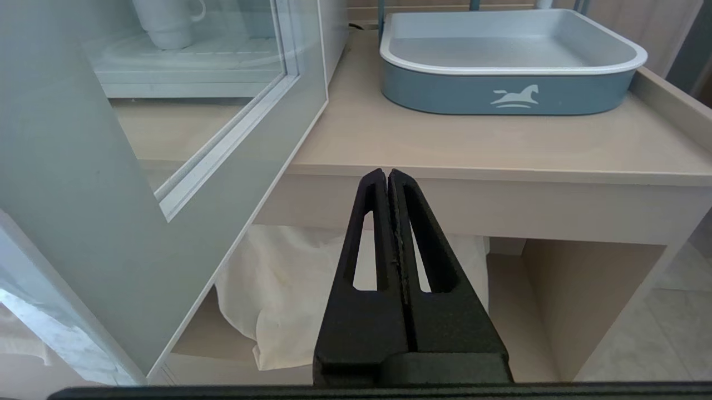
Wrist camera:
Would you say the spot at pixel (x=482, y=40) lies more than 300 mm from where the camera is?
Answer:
Yes.
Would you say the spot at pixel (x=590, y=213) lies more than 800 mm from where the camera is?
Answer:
No.
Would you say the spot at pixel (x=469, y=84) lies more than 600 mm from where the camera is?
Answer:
No.
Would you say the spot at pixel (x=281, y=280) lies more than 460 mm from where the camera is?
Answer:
Yes.
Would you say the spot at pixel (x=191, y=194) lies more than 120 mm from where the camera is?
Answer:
Yes.
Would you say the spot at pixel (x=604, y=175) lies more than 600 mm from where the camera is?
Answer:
No.
